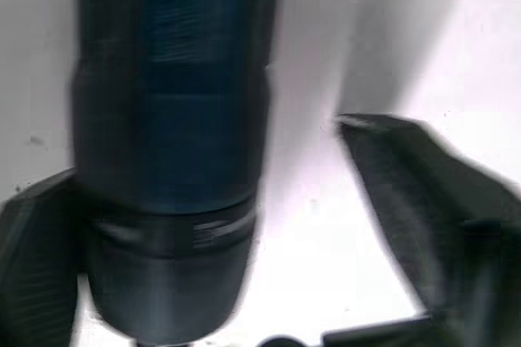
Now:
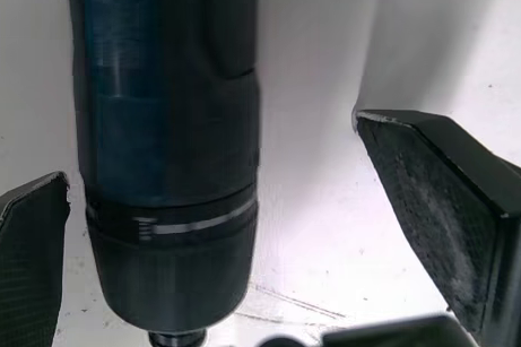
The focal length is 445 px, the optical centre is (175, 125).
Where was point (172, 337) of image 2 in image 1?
on the gripper
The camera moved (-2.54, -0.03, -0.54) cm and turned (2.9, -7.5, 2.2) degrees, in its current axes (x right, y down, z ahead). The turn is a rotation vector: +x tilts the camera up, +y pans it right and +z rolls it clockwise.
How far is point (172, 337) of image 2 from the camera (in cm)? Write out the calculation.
Same point in image 1: it moves with the camera, so can't triangulate
Depth ≈ 9.5 cm
